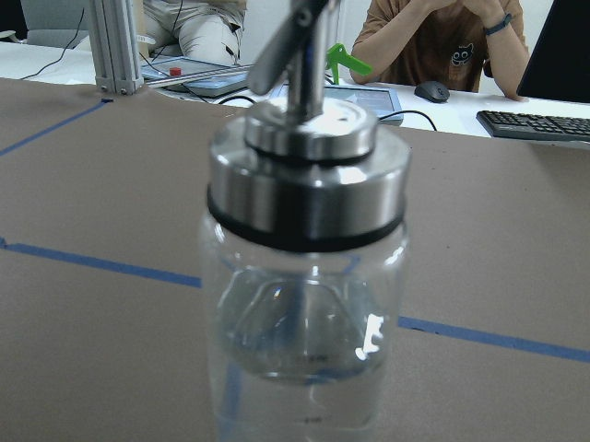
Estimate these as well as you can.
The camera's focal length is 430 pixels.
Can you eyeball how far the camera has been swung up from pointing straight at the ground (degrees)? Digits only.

58

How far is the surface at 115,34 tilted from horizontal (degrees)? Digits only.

90

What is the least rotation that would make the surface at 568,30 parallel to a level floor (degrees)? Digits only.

86

